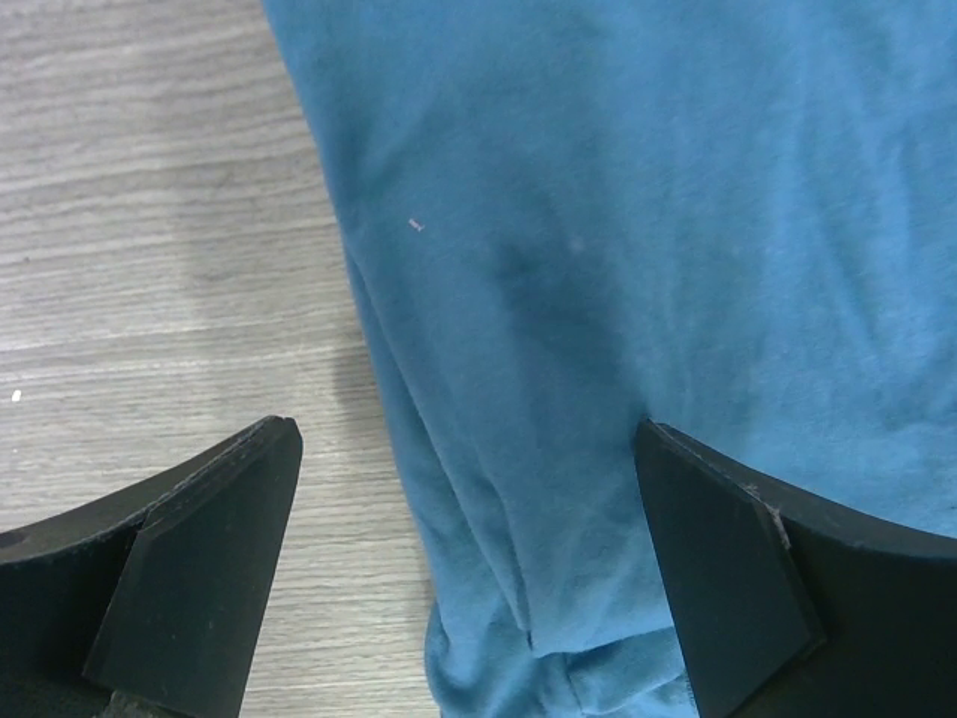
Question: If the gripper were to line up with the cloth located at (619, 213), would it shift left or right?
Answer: right

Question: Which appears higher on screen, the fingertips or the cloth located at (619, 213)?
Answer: the cloth located at (619, 213)

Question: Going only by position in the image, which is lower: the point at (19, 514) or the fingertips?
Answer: the point at (19, 514)

